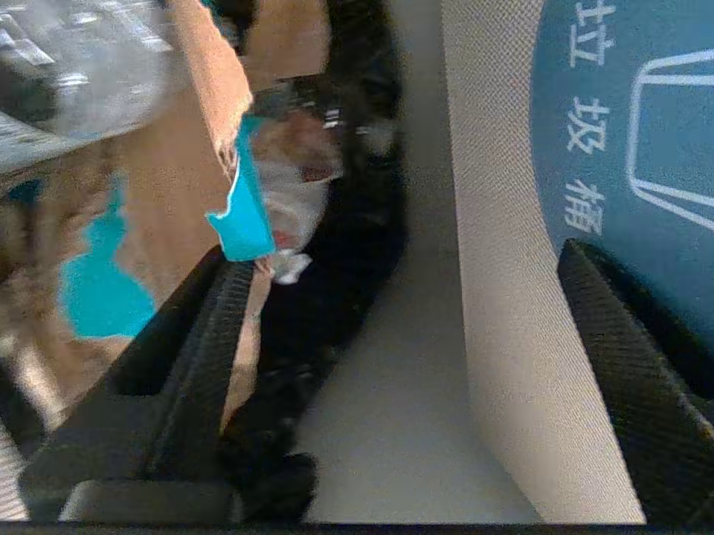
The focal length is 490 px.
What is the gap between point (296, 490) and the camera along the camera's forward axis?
26.7cm

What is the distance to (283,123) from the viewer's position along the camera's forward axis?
0.46 metres

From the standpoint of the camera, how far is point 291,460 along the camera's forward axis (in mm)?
284

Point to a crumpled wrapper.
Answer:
(189, 163)

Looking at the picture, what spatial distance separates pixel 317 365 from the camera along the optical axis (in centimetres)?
35.2

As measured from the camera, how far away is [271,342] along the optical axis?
1.175 ft

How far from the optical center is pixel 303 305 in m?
0.40

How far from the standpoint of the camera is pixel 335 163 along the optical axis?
0.50m
